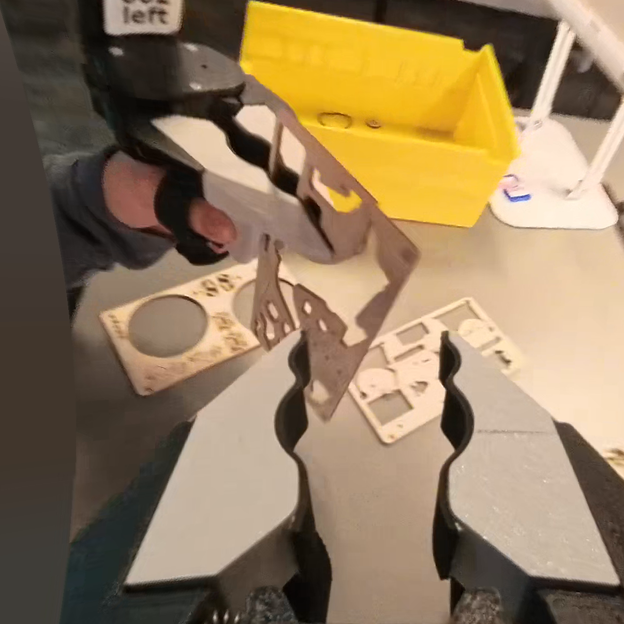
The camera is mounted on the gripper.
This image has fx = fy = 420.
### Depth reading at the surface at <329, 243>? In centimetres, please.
19.9 centimetres

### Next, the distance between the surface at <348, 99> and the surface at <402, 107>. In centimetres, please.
7.1 centimetres

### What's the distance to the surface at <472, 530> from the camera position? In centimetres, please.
6.2 centimetres

